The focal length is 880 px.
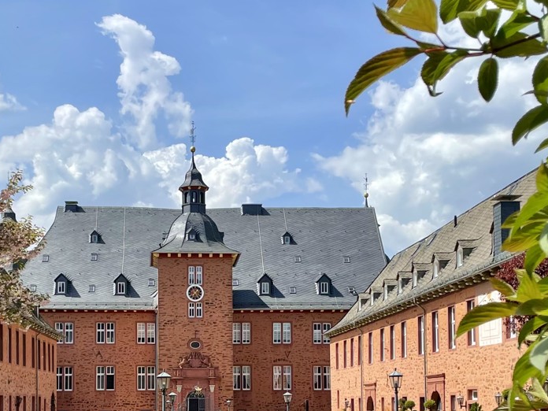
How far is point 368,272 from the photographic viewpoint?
63316mm

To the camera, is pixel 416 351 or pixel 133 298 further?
pixel 133 298

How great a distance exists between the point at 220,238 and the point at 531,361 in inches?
2287

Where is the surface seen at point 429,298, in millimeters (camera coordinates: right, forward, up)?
(6076, 34952, -3651)

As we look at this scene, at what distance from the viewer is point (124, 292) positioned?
59.8m

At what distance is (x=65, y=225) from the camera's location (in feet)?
210

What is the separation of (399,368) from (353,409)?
36.6 ft

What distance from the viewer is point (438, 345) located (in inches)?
1357

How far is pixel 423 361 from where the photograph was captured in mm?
36049

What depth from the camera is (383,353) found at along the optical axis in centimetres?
4282

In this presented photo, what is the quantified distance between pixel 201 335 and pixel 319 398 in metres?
9.57

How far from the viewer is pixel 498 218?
2968cm

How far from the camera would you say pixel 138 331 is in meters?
59.0

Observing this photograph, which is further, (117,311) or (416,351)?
(117,311)

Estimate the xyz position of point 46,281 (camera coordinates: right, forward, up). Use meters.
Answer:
(-15.74, 59.60, -5.23)

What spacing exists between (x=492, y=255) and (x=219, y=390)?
31030 millimetres

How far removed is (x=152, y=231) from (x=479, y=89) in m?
64.5

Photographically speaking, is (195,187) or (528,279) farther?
(195,187)

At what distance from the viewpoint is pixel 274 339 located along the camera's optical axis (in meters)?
60.6

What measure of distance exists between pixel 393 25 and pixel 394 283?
1696 inches

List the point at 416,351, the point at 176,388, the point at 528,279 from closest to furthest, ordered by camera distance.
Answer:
the point at 528,279, the point at 416,351, the point at 176,388

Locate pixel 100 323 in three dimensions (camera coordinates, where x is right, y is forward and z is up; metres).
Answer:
(-11.82, 58.90, -8.01)

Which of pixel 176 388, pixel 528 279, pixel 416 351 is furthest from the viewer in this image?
pixel 176 388
